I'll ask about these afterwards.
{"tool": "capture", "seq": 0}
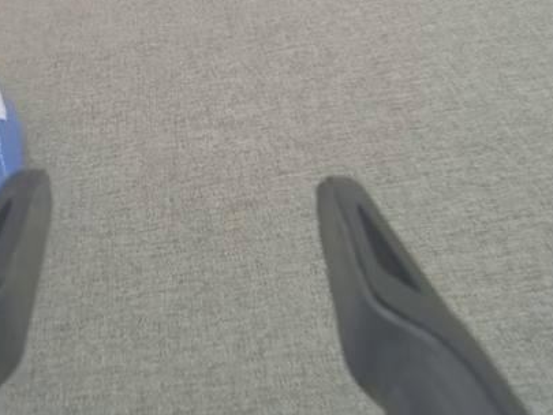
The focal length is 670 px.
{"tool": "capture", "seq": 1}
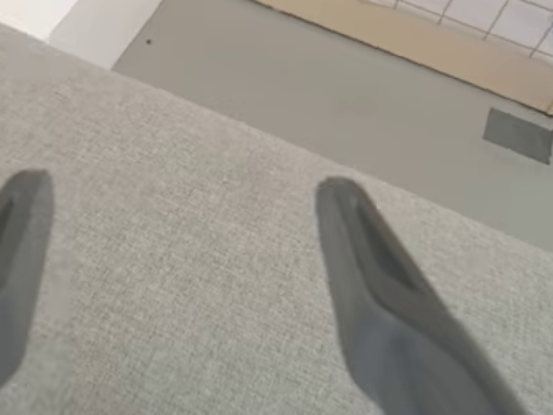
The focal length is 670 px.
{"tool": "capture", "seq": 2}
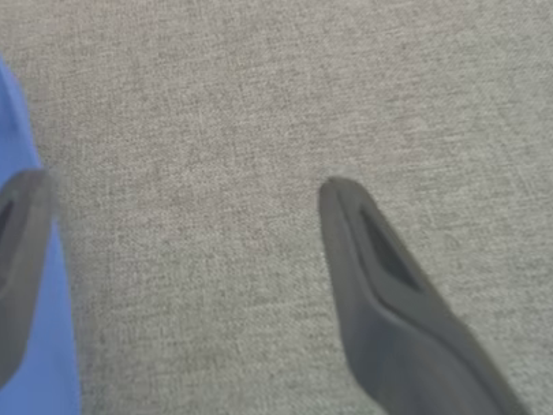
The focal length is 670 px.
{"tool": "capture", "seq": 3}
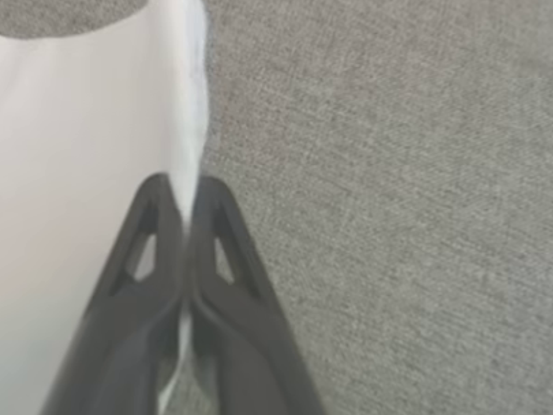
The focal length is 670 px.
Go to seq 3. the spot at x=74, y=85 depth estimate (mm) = 145
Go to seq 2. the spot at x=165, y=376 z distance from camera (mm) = 144
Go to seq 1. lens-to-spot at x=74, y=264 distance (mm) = 219
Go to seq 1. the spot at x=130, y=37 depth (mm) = 706
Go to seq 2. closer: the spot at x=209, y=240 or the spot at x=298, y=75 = spot at x=209, y=240
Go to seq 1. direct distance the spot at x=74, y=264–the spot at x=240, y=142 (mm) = 84
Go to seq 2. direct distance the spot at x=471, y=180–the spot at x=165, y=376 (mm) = 83
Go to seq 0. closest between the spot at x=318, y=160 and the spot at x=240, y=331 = spot at x=240, y=331
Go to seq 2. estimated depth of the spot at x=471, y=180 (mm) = 167
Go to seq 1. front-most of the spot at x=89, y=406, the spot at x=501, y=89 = spot at x=89, y=406
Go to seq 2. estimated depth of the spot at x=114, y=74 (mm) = 191
